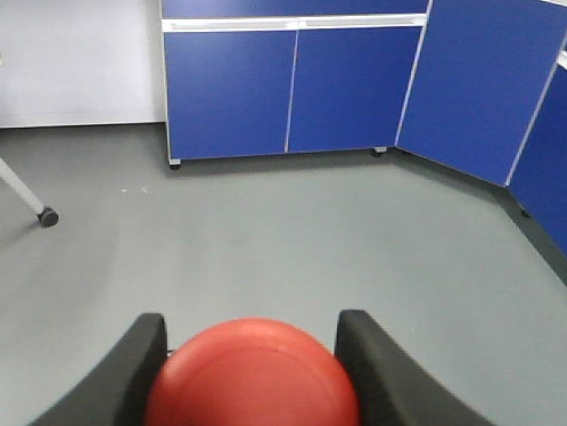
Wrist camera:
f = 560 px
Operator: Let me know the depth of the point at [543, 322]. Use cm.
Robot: ~151 centimeters.
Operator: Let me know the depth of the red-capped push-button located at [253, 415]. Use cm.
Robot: ~9 centimeters.
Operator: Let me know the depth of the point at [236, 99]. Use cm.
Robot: ~173 centimeters.
